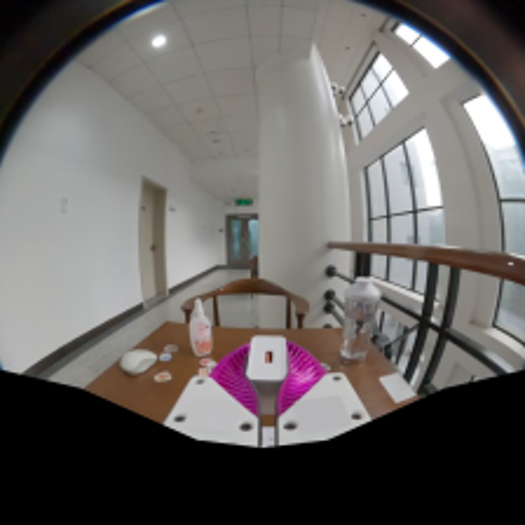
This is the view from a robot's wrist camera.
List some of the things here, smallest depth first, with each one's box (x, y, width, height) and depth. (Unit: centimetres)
- white paper card: [380, 373, 35, 30], 28.2 cm
- white computer mouse: [120, 349, 37, 26], 35.3 cm
- small round sticker: [155, 370, 16, 12], 36.7 cm
- clear plastic bottle: [340, 277, 42, 86], 40.5 cm
- white squeeze bottle: [190, 298, 21, 58], 46.7 cm
- wooden chair: [180, 279, 129, 49], 123.0 cm

